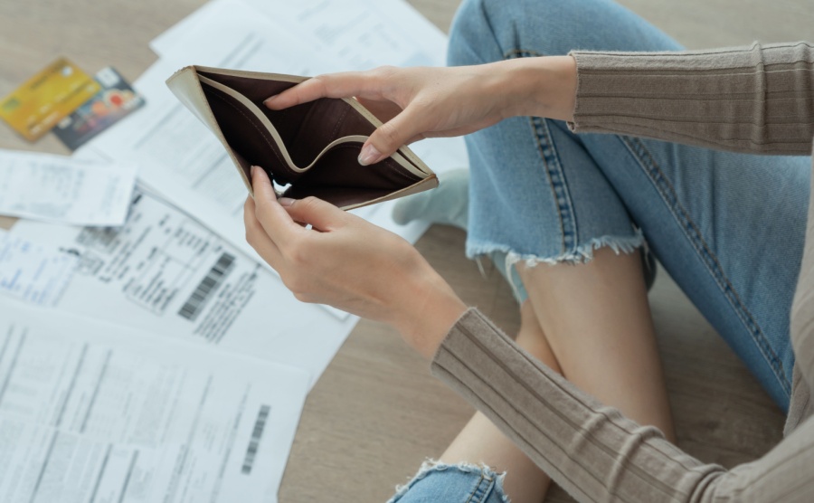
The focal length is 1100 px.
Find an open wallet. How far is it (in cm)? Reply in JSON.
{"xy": [297, 139], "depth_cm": 65.4}
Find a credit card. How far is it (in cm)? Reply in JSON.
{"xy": [99, 109], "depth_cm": 88.6}
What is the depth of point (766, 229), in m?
0.674
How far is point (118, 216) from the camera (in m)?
0.847
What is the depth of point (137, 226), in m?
0.850
